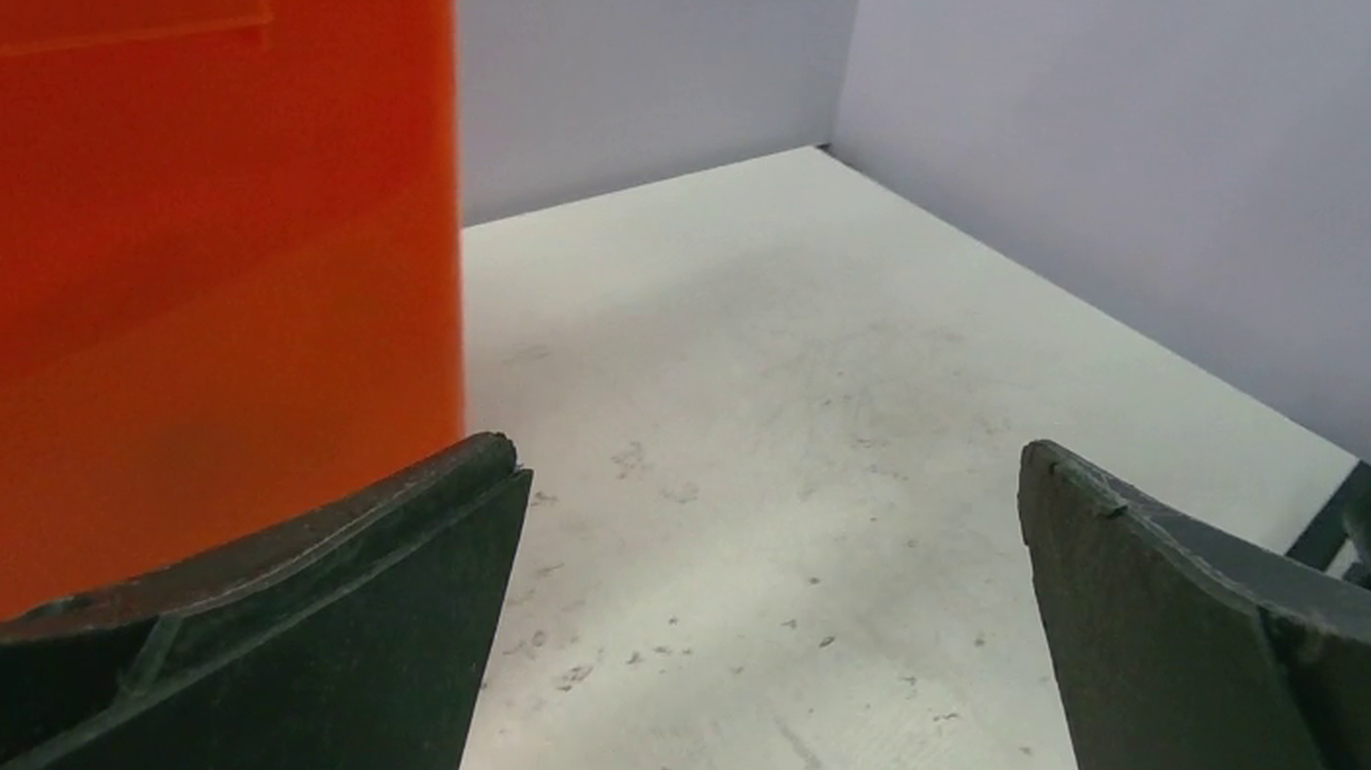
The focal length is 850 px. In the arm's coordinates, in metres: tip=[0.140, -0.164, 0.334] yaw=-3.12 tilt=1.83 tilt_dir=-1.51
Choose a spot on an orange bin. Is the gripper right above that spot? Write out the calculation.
Orange bin: at (216, 219)
Where the gripper would land: below the image
Error right in the image ≈ -0.186 m
Error up in the image ≈ 0.145 m
Image right, in the arm's axes = (cos(yaw), sin(yaw)) = (cos(-3.12), sin(-3.12)) = (-1.000, -0.022)
Image up, in the arm's axes = (-sin(yaw), cos(yaw)) = (0.022, -1.000)
Move = error right × image right + error up × image up = -0.186 × (-1.000, -0.022) + 0.145 × (0.022, -1.000) = (0.189, -0.141) m
Target = tip + move = (0.140, -0.164) + (0.189, -0.141) = (0.329, -0.305) m
Distance to move = √(0.189² + (-0.141)²) = 0.236 m
Lined up (within 0.02 m)? 0.236 ≥ 0.02, so no
